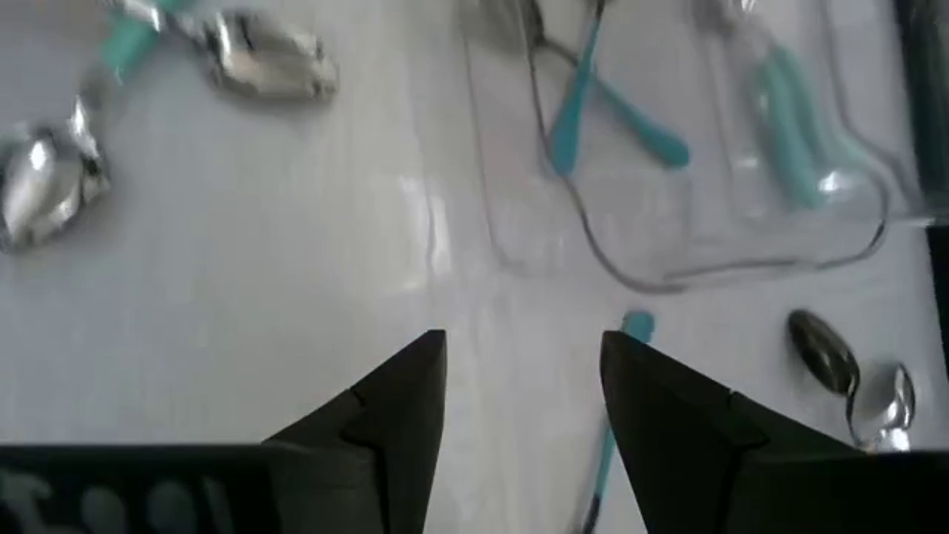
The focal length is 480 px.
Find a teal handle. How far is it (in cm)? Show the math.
Position in the image: (663, 143)
Endpoints: (597, 89), (688, 163)
Size in the image = sqrt((688 - 597)^2 + (163 - 89)^2) = 117 px
Actual size ≈ 8.1 cm
Distance from the camera = focal length * actual size / size in the image = 480 * 8.1 / 117 = 33.2 cm
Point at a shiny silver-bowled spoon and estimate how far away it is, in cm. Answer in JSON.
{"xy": [269, 61], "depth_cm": 22.8}
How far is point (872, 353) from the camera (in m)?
0.391
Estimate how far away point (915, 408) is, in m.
0.405
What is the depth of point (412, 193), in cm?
26.1
